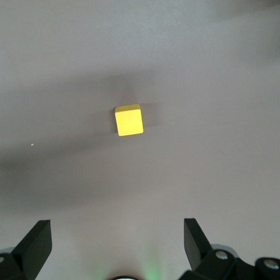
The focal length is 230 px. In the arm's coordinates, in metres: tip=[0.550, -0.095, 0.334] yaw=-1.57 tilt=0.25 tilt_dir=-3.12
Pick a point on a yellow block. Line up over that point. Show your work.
Yellow block: pixel (129, 119)
Where the gripper would land: (124, 118)
Error right in the picture ≈ 0.011 m
Error up in the picture ≈ -0.003 m
Picture right, in the arm's axes = (cos(yaw), sin(yaw)) = (cos(-1.57), sin(-1.57)) = (0.001, -1.000)
Picture up, in the arm's axes = (-sin(yaw), cos(yaw)) = (1.000, 0.001)
Move = error right × picture right + error up × picture up = 0.011 × (0.001, -1.000) + (-0.003) × (1.000, 0.001) = (-0.003, -0.011) m
Target = tip + move = (0.550, -0.095) + (-0.003, -0.011) = (0.547, -0.106) m
Distance to move = √((-0.003)² + (-0.011)²) = 0.011 m
Already lined up (within 0.02 m)? 0.011 < 0.02, so yes
